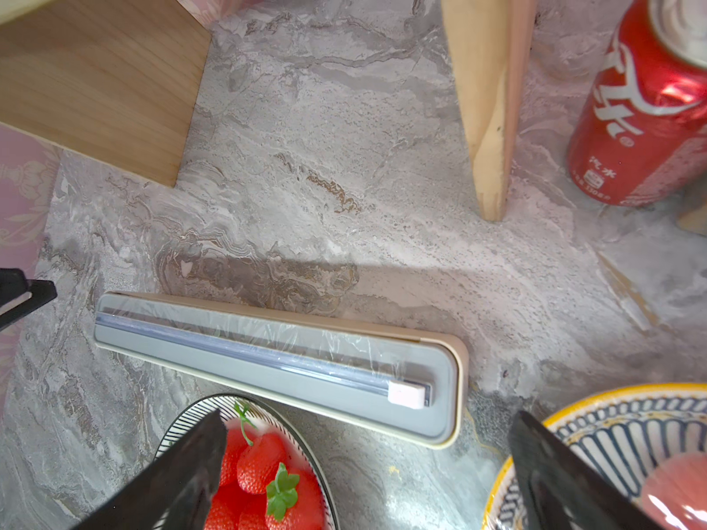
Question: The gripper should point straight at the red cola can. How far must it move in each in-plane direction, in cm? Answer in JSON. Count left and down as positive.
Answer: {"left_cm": -11, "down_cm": -9}

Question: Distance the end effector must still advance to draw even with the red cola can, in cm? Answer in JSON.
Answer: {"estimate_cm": 5}

